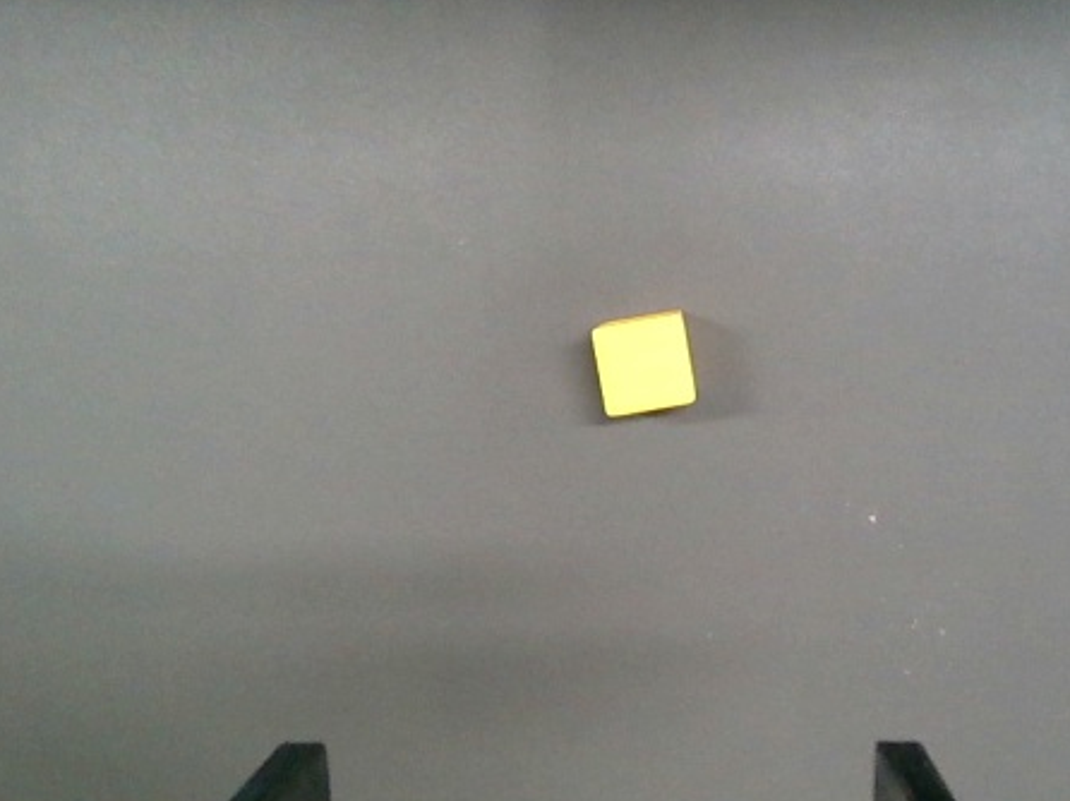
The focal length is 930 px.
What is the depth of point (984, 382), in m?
0.55
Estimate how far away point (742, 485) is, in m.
0.57
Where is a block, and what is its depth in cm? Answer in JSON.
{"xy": [641, 348], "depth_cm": 51.0}
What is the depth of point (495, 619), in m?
0.59
